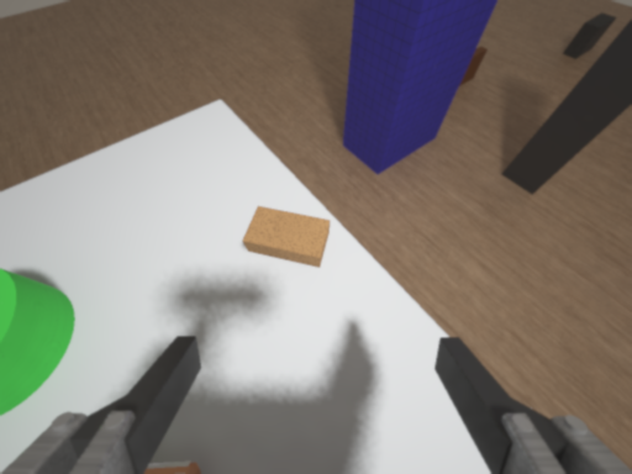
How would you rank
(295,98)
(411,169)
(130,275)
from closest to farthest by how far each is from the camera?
(130,275) → (411,169) → (295,98)

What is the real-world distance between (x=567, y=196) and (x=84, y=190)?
6.421ft

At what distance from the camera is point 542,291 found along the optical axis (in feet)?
3.742

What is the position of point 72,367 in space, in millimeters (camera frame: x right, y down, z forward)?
(-186, 100, 198)

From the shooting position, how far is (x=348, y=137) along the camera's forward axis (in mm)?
1530

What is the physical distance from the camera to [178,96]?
6.355 ft

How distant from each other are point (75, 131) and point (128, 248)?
222.5 centimetres

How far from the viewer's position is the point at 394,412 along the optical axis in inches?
7.05

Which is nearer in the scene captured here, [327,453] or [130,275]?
[327,453]

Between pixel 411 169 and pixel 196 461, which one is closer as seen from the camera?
pixel 196 461

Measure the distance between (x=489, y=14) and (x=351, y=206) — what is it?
98.6cm

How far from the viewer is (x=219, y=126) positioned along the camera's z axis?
1.102ft

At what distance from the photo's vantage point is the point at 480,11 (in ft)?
3.398

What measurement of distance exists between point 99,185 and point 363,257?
30.0 cm

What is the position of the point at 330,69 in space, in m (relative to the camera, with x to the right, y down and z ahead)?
(0.113, -1.336, 2.072)

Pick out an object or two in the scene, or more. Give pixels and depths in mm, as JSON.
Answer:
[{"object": "box", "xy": [288, 236], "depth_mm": 225}]

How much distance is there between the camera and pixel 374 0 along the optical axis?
0.948 metres

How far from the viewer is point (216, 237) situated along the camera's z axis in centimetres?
25.3
